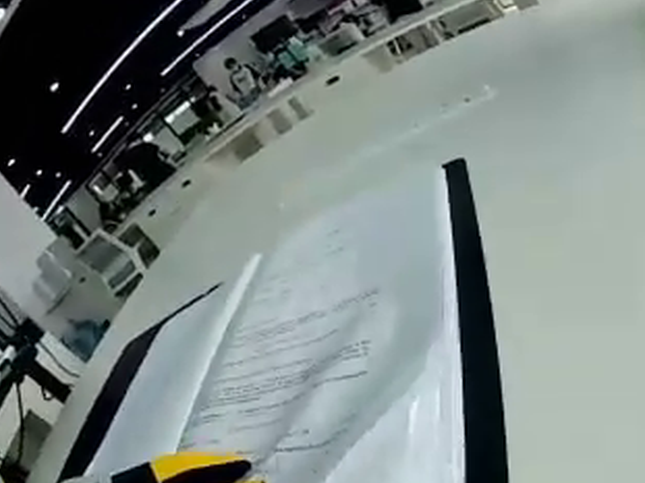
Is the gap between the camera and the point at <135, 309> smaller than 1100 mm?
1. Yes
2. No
1. Yes
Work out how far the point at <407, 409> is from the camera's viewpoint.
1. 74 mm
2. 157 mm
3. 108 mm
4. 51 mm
2. 157 mm
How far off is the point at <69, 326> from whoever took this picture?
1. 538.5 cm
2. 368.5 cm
2. 368.5 cm
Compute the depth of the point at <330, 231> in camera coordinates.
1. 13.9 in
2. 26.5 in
1. 13.9 in
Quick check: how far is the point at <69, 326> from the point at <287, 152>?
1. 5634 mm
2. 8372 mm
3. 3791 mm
3. 3791 mm
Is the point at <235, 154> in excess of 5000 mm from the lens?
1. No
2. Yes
1. No
